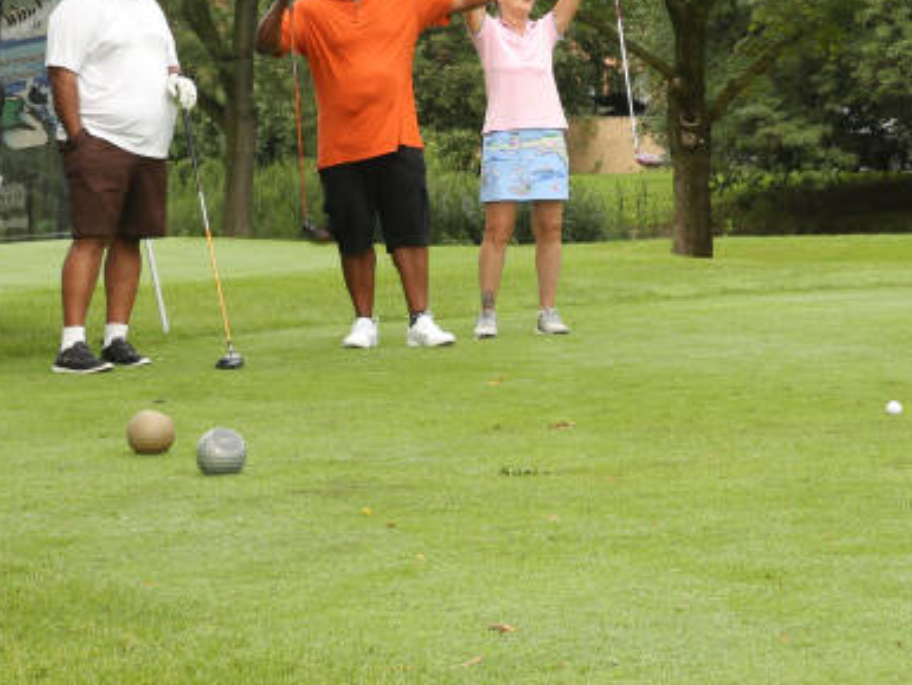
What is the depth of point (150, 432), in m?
6.418
